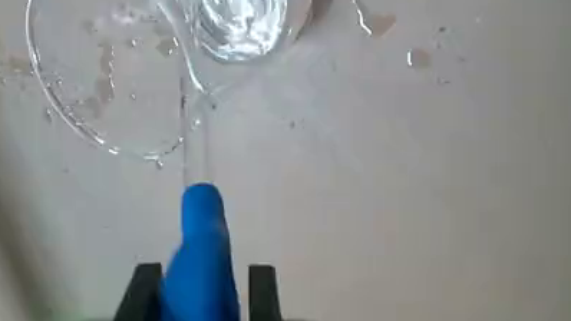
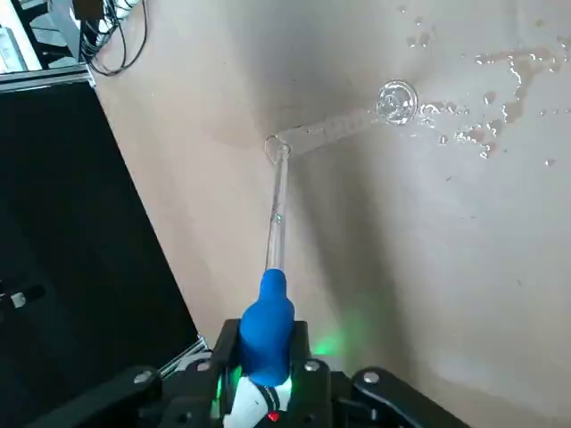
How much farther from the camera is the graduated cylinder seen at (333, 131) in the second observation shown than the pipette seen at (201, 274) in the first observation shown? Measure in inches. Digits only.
9.7
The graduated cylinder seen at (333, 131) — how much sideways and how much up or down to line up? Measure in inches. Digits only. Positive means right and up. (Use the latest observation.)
2.4, 4.8
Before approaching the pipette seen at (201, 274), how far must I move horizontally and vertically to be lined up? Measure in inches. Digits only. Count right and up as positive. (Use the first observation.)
0.0, 0.5
